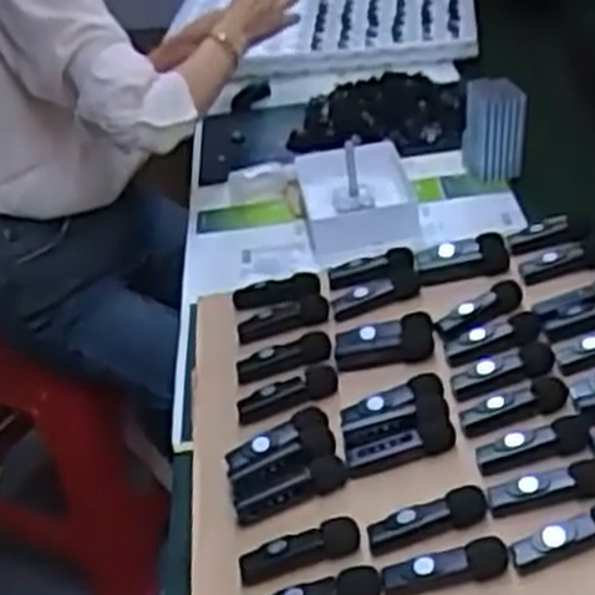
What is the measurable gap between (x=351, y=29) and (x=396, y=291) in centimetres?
93.9

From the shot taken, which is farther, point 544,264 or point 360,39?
point 360,39

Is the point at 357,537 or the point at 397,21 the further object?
the point at 397,21

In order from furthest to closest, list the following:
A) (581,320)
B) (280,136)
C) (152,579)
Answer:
(152,579)
(280,136)
(581,320)

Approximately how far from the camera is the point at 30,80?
4.039 feet

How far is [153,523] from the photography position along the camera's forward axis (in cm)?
170.2

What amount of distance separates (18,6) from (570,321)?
85.6 centimetres

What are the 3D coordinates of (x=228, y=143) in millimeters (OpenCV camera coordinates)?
(-96, -215, 1413)

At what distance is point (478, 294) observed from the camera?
0.660 m

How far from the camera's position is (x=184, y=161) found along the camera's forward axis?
4.651ft

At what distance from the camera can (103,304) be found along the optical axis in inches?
55.34

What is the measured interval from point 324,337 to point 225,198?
2.124 feet

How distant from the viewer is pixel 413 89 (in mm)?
1375

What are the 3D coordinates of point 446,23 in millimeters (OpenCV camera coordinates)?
(227, -419, 1519)

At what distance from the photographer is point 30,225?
134.3cm

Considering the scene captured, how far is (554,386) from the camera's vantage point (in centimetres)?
57.6

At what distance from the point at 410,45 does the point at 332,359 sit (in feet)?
3.142

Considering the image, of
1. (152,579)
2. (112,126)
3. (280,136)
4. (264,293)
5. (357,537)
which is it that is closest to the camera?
(357,537)

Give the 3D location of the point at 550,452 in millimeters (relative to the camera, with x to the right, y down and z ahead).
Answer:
(140, 86, 538)

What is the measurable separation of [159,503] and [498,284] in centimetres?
118.3

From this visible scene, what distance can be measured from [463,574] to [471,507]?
0.039 metres

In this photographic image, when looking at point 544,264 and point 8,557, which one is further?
point 8,557

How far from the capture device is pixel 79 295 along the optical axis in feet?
4.654
